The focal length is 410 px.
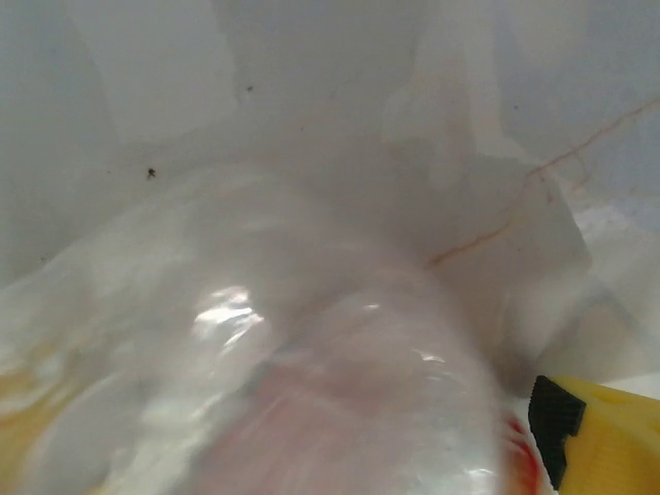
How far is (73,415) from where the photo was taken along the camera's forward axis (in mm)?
73

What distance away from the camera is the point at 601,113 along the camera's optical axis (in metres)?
0.063

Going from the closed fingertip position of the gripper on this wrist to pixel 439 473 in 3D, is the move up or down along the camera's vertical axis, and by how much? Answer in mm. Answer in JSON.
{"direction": "down", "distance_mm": 20}

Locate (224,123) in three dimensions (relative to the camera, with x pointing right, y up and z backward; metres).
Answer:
(-0.016, 0.019, -0.062)

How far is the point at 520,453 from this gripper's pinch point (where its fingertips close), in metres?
0.048

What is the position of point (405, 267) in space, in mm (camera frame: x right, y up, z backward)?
(14, -4, -76)

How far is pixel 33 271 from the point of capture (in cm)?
7.2

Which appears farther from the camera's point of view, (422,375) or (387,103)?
(422,375)

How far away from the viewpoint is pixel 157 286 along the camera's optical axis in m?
0.072

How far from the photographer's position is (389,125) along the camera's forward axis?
6.3cm

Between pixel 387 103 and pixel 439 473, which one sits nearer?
pixel 387 103

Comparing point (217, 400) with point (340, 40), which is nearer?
point (340, 40)

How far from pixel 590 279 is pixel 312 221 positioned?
0.056 metres

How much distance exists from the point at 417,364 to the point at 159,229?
5.7cm

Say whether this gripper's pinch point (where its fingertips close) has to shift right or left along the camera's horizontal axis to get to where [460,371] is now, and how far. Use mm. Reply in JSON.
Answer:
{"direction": "right", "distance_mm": 27}

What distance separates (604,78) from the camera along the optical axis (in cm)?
6.1

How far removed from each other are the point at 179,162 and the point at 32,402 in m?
0.051

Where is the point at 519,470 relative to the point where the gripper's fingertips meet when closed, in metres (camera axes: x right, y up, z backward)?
(0.045, -0.020, -0.002)

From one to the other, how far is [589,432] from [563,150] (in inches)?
2.09

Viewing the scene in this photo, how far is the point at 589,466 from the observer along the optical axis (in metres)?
0.076

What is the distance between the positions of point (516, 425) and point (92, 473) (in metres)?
0.092

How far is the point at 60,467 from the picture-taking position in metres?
0.069

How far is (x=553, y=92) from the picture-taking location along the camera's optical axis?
0.061 meters

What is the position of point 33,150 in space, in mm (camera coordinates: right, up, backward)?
(-47, 15, -63)

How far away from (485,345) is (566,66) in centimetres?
5.5
